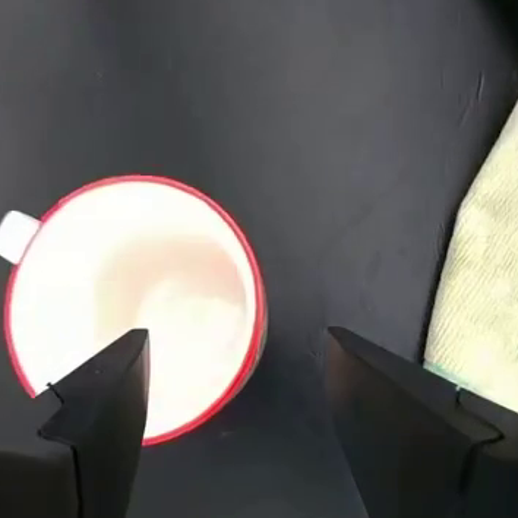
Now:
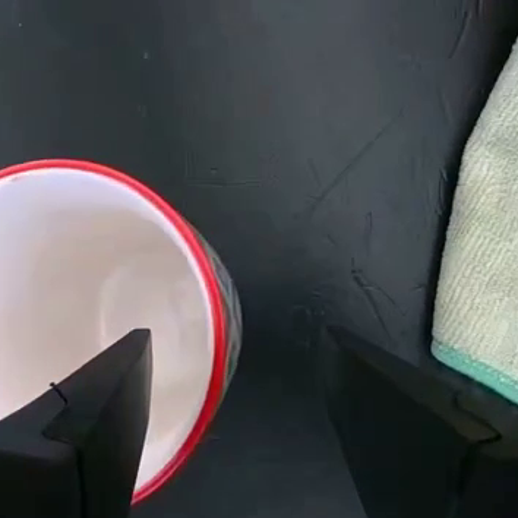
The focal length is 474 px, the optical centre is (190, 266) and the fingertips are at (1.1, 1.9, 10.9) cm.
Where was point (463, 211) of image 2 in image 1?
[454, 257]
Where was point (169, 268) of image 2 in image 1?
[207, 282]
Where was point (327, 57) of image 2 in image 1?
[348, 126]
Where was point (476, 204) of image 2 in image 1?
[465, 251]
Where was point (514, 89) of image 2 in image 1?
[499, 165]
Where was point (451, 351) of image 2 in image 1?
[439, 369]
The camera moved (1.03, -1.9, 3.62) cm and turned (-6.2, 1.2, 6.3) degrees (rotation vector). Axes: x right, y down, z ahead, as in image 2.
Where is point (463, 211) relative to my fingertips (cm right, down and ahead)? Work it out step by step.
Match in image 1: (454, 257)
Lens distortion: small
With the camera's turn undone = (454, 257) rotated by (6.2, -1.2, -6.3) degrees = (439, 177)
Disparity in y = 177 - 211 = -34 px
Pixels from centre = 177 - 266 = -89 px
Depth = (focal length * move down - pixels from centre * move ahead) / disparity = (474 * (-1.9) - (-89) * 3.62) / (-34) = (-900.6 - (-322.18)) / (-34) = -578.42 / (-34) = 17.0 cm
Right of the camera = (x - centre x) * depth / focal length = (463 - 190) * 17.0 / 474 = 9.8 cm
Down from the camera = (y - centre y) * depth / focal length = (211 - 266) * 17.0 / 474 = -2.0 cm
Offset = (right, down, depth) - fingertips = (9.8, -2.0, 17.0) - (1.1, 1.9, 10.9) = (8.7, -3.9, 6.1) cm
Between the fingers? no
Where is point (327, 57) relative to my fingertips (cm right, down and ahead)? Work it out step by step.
Match in image 1: (348, 126)
Lens distortion: small
With the camera's turn undone = (348, 126) rotated by (6.2, -1.2, -6.3) degrees = (324, 53)
Disparity in y = 53 - 57 = -4 px, too small to triangulate
Estimated depth ≈ 20.5 cm
Right of the camera = (x - centre x) * depth / focal length = (327 - 190) * 20.5 / 474 = 5.9 cm
Down from the camera = (y - centre y) * depth / focal length = (57 - 266) * 20.5 / 474 = -9.0 cm
Offset = (right, down, depth) - fingertips = (5.9, -9.0, 20.5) - (1.1, 1.9, 10.9) = (4.8, -10.9, 9.6) cm
Between the fingers? no
